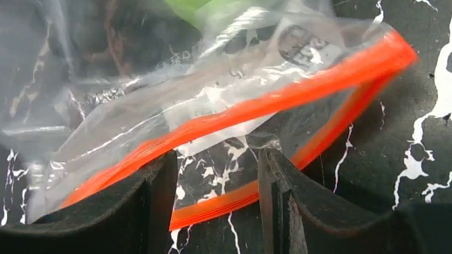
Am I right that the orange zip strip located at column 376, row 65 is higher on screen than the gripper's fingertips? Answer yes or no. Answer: Yes
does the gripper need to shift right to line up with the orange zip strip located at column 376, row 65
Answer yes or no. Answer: Yes
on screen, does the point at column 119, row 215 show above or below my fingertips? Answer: Below
